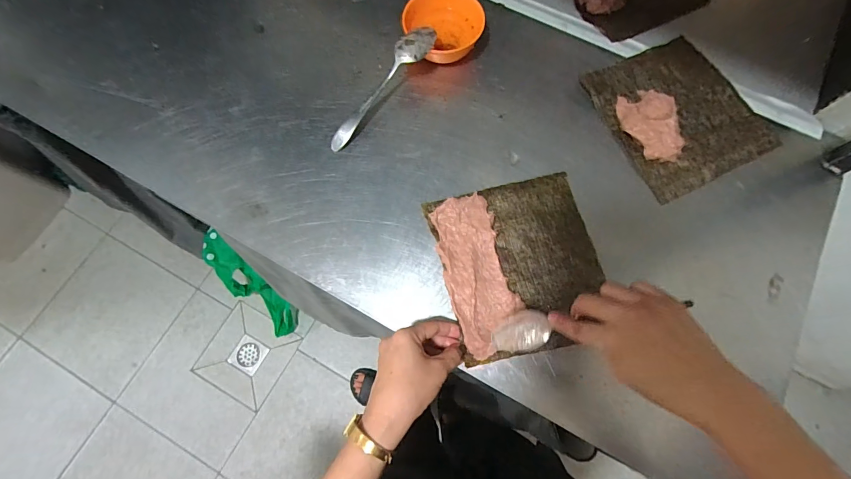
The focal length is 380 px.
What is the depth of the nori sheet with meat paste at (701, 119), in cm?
50.2
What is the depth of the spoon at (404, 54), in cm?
49.1
